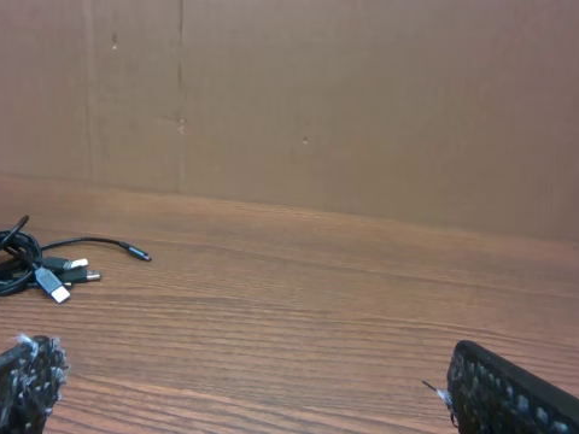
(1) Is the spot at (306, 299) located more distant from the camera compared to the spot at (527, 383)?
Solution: yes
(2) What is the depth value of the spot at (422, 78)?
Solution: 56 cm
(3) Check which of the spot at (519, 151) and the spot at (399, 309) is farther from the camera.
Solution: the spot at (519, 151)
